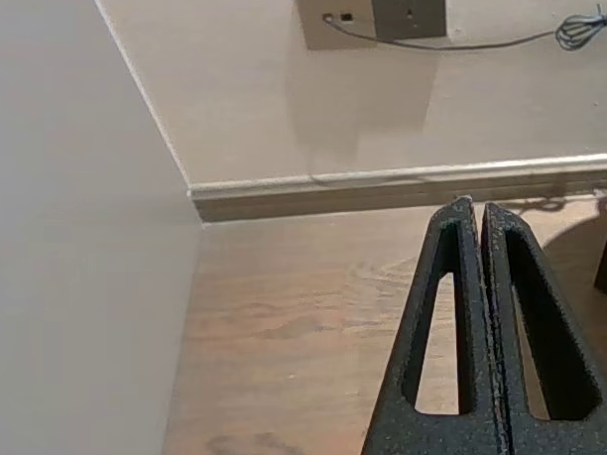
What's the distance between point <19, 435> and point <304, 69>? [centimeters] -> They're about 50.5 cm apart.
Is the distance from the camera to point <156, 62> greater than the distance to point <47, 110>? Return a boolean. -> True
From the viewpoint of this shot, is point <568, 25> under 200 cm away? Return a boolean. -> True
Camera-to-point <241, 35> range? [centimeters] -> Looks like 79.4 cm.
